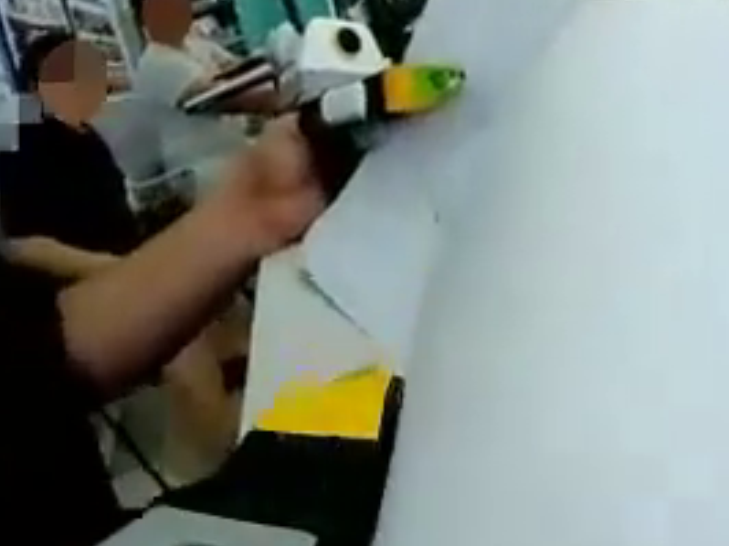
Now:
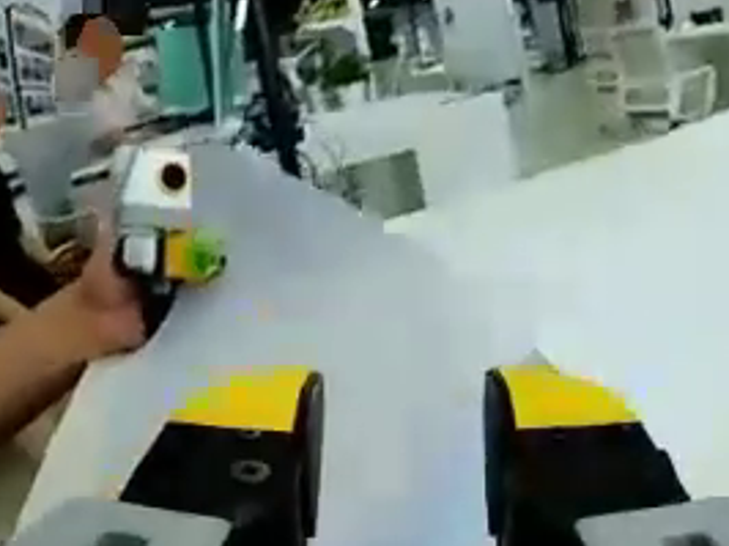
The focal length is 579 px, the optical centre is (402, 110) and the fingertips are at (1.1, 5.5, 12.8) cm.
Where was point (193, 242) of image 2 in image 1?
[419, 67]
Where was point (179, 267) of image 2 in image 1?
[404, 98]
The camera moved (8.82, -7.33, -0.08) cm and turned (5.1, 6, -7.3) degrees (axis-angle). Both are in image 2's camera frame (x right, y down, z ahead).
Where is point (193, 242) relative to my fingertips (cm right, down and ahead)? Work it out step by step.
Same point in image 1: (419, 67)
Lens distortion: too large to triangulate
Depth by eye ≈ 32.6 cm
Right of the camera ≈ -12.6 cm
Down from the camera ≈ 8.0 cm
Offset = (right, down, depth) − fingertips = (-12.6, 8.0, 32.6) − (1.1, 5.5, 12.8) = (-13.7, 2.5, 19.8) cm
Between the fingers? no
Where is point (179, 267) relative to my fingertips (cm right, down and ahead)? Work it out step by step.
Same point in image 1: (404, 98)
Lens distortion: too large to triangulate
Depth by eye ≈ 33.0 cm
Right of the camera ≈ -13.8 cm
Down from the camera ≈ 9.7 cm
Offset = (right, down, depth) − fingertips = (-13.8, 9.7, 33.0) − (1.1, 5.5, 12.8) = (-14.9, 4.2, 20.2) cm
Between the fingers? no
